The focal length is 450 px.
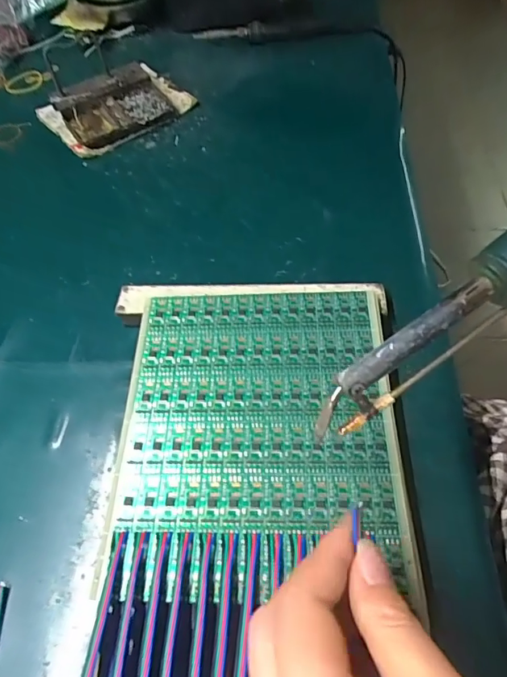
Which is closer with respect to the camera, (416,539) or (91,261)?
(416,539)

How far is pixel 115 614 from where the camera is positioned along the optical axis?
228mm

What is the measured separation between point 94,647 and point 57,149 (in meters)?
0.47

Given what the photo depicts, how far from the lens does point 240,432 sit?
0.28 meters

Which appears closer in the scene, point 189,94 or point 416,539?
point 416,539

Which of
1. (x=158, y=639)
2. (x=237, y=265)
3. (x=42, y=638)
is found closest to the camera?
(x=158, y=639)

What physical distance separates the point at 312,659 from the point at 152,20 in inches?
28.20

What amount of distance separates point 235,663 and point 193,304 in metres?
0.22

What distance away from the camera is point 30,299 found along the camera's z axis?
1.247 feet

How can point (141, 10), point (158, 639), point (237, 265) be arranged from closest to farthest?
point (158, 639), point (237, 265), point (141, 10)

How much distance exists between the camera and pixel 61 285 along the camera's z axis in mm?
388

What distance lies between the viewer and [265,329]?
1.032 feet

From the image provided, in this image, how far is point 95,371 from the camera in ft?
1.10

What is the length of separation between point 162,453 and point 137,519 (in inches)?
1.51

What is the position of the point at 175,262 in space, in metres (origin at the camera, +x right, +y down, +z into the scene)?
(-0.068, -0.066, 0.392)

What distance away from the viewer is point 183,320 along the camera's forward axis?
0.33 metres

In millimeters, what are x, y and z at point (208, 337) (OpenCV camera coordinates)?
(-31, -1, 316)

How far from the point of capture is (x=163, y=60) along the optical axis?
582 millimetres

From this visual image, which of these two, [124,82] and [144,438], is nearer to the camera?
[144,438]

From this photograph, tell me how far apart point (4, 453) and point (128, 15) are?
588 millimetres

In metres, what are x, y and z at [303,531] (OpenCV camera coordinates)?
(0.027, 0.103, 0.243)

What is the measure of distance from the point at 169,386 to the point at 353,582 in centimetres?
17.0

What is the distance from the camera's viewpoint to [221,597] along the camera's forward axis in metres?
0.23
